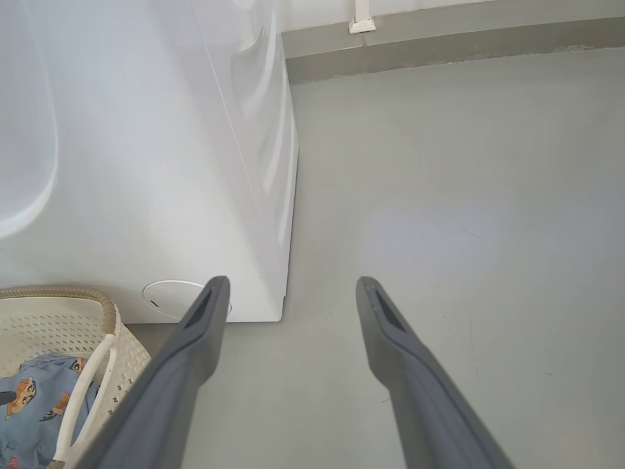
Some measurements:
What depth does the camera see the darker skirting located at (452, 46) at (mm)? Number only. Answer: 857
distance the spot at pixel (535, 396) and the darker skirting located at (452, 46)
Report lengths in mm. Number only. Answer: 833
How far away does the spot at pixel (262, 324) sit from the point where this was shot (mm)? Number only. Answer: 435
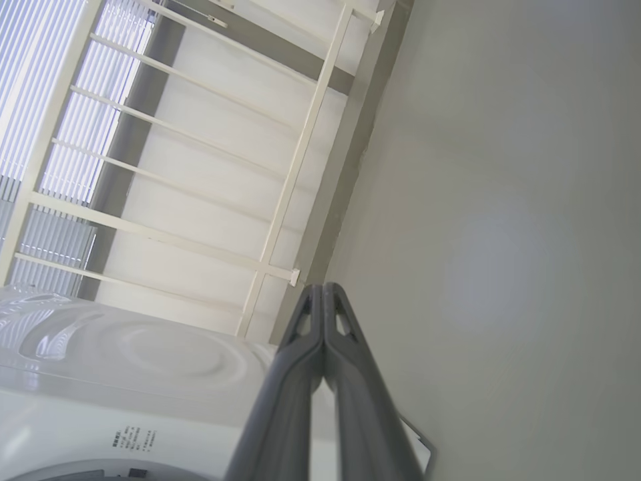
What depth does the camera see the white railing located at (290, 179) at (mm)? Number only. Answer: 1269
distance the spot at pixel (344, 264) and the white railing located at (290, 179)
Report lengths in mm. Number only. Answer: 392
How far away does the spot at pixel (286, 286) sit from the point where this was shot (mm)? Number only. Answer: 1310
